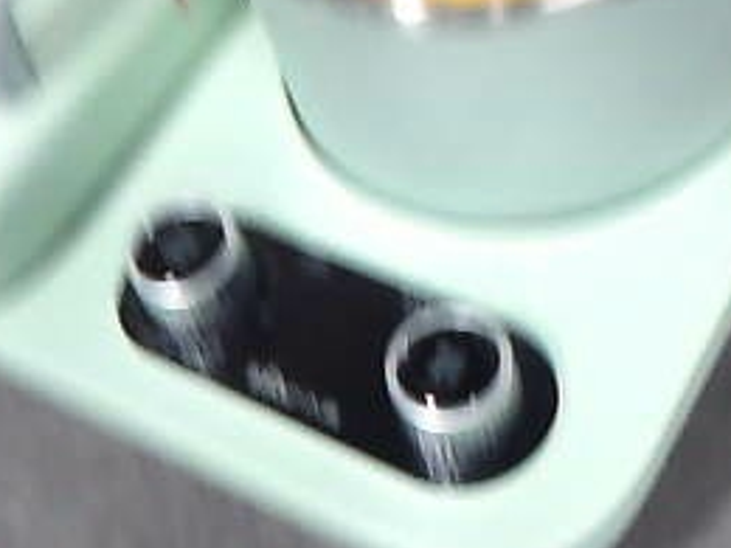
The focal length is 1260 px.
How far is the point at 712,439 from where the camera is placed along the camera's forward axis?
0.367 meters

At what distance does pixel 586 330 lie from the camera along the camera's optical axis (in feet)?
1.088

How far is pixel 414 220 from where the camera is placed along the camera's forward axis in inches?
14.27

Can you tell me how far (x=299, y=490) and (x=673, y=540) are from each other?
10.9 cm

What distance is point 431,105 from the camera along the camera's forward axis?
0.317 m

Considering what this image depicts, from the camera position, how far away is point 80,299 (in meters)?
0.372

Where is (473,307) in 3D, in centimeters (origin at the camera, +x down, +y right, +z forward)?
(0.9, 2.9, 34.3)

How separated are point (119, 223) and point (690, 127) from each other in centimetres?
16.9

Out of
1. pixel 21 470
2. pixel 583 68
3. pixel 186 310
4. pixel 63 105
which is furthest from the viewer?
pixel 21 470

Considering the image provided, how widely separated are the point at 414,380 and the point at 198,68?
149 mm

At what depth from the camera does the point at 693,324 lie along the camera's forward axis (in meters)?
0.326

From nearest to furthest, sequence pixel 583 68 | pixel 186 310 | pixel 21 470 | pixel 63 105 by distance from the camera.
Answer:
pixel 583 68
pixel 186 310
pixel 63 105
pixel 21 470

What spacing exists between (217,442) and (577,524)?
0.098 meters

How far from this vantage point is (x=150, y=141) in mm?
399

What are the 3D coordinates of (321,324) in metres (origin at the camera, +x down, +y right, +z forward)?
(0.014, -0.012, 0.347)

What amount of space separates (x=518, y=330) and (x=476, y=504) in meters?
0.049

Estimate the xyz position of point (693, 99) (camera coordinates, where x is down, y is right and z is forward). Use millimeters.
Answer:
(-45, 84, 327)

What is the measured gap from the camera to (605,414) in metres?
0.317

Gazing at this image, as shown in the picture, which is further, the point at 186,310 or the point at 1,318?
the point at 1,318

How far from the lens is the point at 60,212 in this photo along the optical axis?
0.379 m

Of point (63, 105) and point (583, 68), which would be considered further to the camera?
point (63, 105)

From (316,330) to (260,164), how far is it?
65mm
